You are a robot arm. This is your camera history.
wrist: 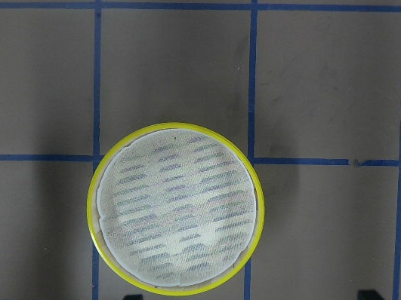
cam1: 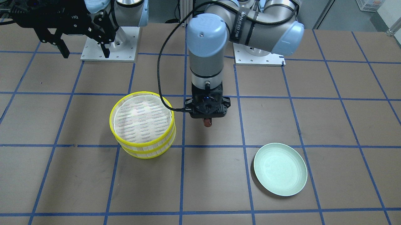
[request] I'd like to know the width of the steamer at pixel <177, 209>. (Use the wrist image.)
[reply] approx. 0.226 metres
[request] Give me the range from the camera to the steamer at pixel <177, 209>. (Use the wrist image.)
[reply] approx. 0.470 metres
